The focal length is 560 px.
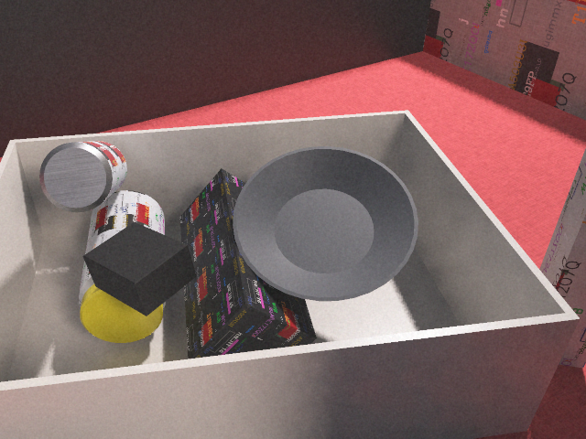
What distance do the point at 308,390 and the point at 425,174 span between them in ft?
0.914

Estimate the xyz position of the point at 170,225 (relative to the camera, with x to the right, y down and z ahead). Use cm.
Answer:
(-13.5, 0.7, 61.6)

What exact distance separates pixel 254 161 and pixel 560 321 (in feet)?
1.094

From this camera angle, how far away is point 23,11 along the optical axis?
661 millimetres

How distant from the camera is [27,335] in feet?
1.589

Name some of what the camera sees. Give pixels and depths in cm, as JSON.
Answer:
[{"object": "plate", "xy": [325, 223], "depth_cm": 47.2}, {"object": "can", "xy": [81, 175], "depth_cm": 41.2}]

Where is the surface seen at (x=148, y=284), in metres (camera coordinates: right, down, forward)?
(-0.102, 0.046, 0.394)

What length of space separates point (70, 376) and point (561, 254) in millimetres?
353

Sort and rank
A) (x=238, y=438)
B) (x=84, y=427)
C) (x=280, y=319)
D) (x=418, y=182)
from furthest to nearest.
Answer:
(x=418, y=182)
(x=280, y=319)
(x=238, y=438)
(x=84, y=427)

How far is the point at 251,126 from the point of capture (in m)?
0.564

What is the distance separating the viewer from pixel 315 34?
921 millimetres

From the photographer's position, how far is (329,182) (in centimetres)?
49.2

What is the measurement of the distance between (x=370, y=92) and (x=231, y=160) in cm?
41.5

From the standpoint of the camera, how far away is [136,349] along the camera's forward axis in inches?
18.73

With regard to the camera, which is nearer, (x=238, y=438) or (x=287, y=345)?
(x=238, y=438)

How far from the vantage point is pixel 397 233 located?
0.453 m

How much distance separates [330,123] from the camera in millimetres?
580

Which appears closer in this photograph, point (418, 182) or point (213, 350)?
point (213, 350)
